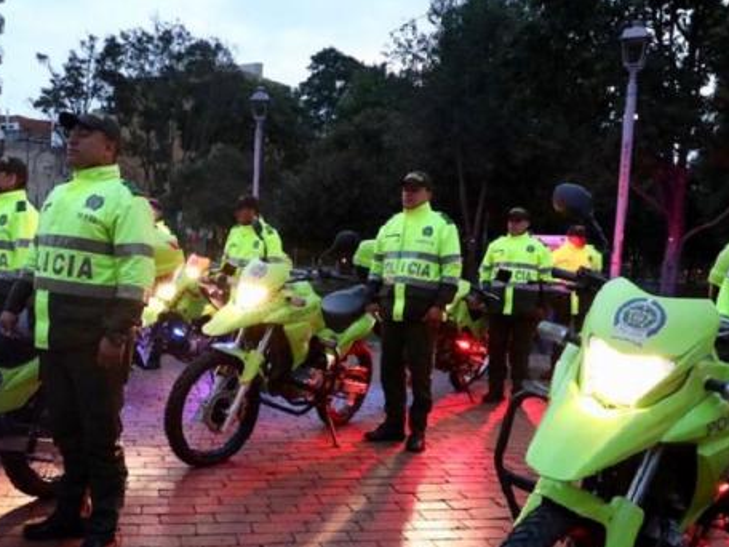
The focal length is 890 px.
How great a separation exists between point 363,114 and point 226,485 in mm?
28838

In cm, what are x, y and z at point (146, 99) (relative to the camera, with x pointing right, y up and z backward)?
(-886, 699, -3526)

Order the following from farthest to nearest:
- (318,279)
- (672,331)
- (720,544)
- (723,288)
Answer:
(318,279), (720,544), (723,288), (672,331)

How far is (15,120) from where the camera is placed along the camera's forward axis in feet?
223

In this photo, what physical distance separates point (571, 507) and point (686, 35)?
76.5 ft

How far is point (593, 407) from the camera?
8.26 feet

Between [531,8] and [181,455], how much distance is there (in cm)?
2217

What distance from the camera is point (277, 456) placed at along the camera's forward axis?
5737 millimetres

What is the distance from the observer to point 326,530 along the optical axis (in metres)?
4.34

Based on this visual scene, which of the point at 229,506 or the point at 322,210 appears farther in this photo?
the point at 322,210

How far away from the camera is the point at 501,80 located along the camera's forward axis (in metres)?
25.5

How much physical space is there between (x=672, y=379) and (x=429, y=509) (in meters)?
2.55

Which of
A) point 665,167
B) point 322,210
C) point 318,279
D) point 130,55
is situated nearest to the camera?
point 318,279

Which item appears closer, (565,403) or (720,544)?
(565,403)

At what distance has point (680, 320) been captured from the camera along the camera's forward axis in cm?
256

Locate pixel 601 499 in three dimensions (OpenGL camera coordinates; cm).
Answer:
(66, -64, -259)

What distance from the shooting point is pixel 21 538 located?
3881mm

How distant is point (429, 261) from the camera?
611 cm

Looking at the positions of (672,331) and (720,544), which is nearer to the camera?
(672,331)

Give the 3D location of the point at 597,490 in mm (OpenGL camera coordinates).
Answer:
(666, -634, -2676)

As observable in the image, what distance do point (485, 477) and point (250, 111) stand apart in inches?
1245

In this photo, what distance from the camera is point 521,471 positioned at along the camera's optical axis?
5.92 meters

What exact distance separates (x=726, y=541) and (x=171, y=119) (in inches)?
1294
